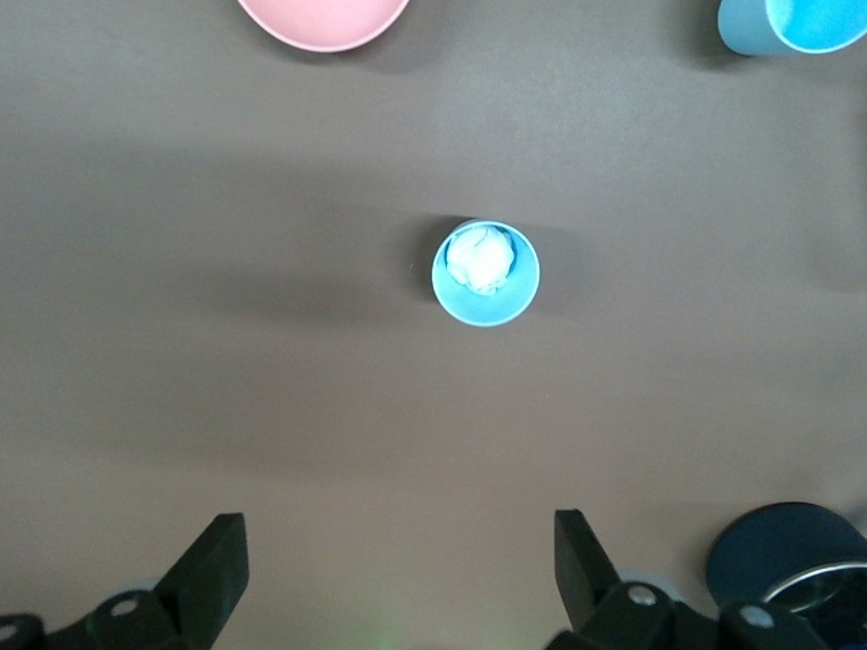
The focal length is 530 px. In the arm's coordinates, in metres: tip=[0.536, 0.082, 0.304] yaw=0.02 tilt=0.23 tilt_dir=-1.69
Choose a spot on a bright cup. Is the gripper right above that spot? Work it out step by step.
Bright cup: at (753, 26)
Going straight down, the gripper lands at: (431, 277)
Offset right in the image ~ 0.216 m
Offset up in the image ~ 0.181 m
Image right, in the arm's axes = (cos(yaw), sin(yaw)) = (cos(0.02), sin(0.02)) = (1.000, 0.020)
Image up, in the arm's axes = (-sin(yaw), cos(yaw)) = (-0.020, 1.000)
Move = offset right * image right + offset up * image up = 0.216 * (1.000, 0.020) + 0.181 * (-0.020, 1.000) = (0.212, 0.185) m
Goal = tip + move = (0.536, 0.082) + (0.212, 0.185) = (0.748, 0.267) m
Length of the move = sqrt(0.212**2 + 0.185**2) = 0.281 m
Lined up (within 0.02 m)? 0.281 >= 0.02, so no
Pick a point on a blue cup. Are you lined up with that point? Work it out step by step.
Blue cup: at (477, 310)
Going straight down, the gripper lands at: (431, 277)
Offset right in the image ~ 0.038 m
Offset up in the image ~ -0.019 m
Image right, in the arm's axes = (cos(yaw), sin(yaw)) = (cos(0.02), sin(0.02)) = (1.000, 0.020)
Image up, in the arm's axes = (-sin(yaw), cos(yaw)) = (-0.020, 1.000)
Move = offset right * image right + offset up * image up = 0.038 * (1.000, 0.020) + (-0.019) * (-0.020, 1.000) = (0.038, -0.018) m
Goal = tip + move = (0.536, 0.082) + (0.038, -0.018) = (0.574, 0.064) m
Length of the move = sqrt(0.038**2 + (-0.018)**2) = 0.042 m
Lined up (within 0.02 m)? 0.042 >= 0.02, so no
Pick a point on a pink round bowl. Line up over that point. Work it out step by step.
Pink round bowl: at (317, 26)
Going straight down, the gripper lands at: (431, 277)
Offset right in the image ~ -0.077 m
Offset up in the image ~ 0.190 m
Image right, in the arm's axes = (cos(yaw), sin(yaw)) = (cos(0.02), sin(0.02)) = (1.000, 0.020)
Image up, in the arm's axes = (-sin(yaw), cos(yaw)) = (-0.020, 1.000)
Move = offset right * image right + offset up * image up = -0.077 * (1.000, 0.020) + 0.190 * (-0.020, 1.000) = (-0.081, 0.188) m
Goal = tip + move = (0.536, 0.082) + (-0.081, 0.188) = (0.455, 0.270) m
Length of the move = sqrt((-0.081)**2 + 0.188**2) = 0.205 m
Lined up before the move (within 0.02 m)? 0.205 >= 0.02, so no
